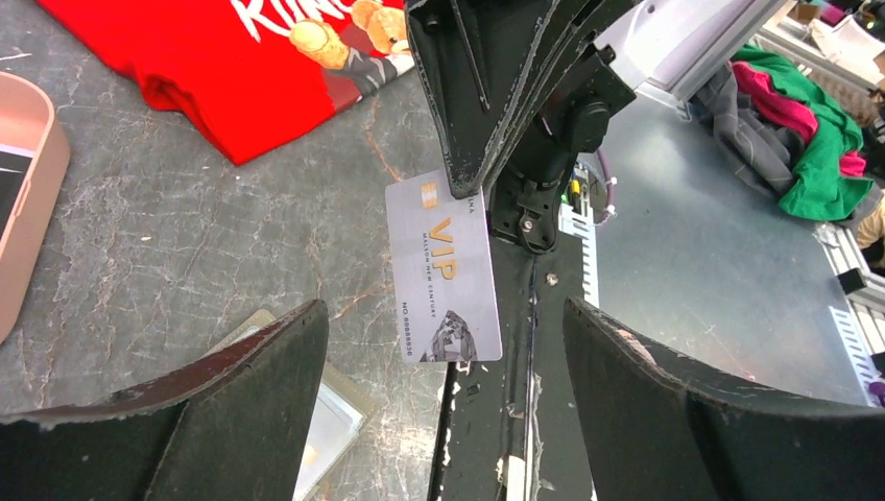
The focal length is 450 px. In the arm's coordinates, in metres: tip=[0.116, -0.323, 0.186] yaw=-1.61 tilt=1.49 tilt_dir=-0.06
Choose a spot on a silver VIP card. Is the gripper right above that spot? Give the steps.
Silver VIP card: pixel (444, 282)
Where the gripper would land: (362, 428)
Error right in the picture ≈ 0.011 m
Error up in the picture ≈ 0.033 m
Picture right, in the arm's axes = (cos(yaw), sin(yaw)) = (cos(-1.61), sin(-1.61)) = (-0.039, -0.999)
Picture up, in the arm's axes = (-sin(yaw), cos(yaw)) = (0.999, -0.039)
Move = error right · picture right + error up · picture up = 0.011 · (-0.039, -0.999) + 0.033 · (0.999, -0.039) = (0.033, -0.012) m
Goal = tip + move = (0.116, -0.323) + (0.033, -0.012) = (0.149, -0.335) m
Length of the move = √(0.033² + (-0.012)²) = 0.035 m
Lined up (within 0.02 m)? 0.035 ≥ 0.02, so no
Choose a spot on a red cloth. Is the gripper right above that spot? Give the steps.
Red cloth: pixel (219, 70)
Where the gripper would land: (362, 428)
Error right in the picture ≈ -0.154 m
Error up in the picture ≈ 0.272 m
Picture right, in the arm's axes = (cos(yaw), sin(yaw)) = (cos(-1.61), sin(-1.61)) = (-0.039, -0.999)
Picture up, in the arm's axes = (-sin(yaw), cos(yaw)) = (0.999, -0.039)
Move = error right · picture right + error up · picture up = -0.154 · (-0.039, -0.999) + 0.272 · (0.999, -0.039) = (0.278, 0.143) m
Goal = tip + move = (0.116, -0.323) + (0.278, 0.143) = (0.394, -0.180) m
Length of the move = √(0.278² + 0.143²) = 0.313 m
Lined up (within 0.02 m)? 0.313 ≥ 0.02, so no
